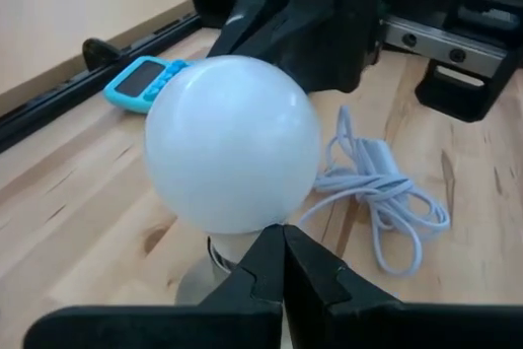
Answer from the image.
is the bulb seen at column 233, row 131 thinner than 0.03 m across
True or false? false
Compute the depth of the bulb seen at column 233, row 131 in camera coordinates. 0.102 m
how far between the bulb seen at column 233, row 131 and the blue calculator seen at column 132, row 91 0.324 m
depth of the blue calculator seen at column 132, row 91 0.382 m
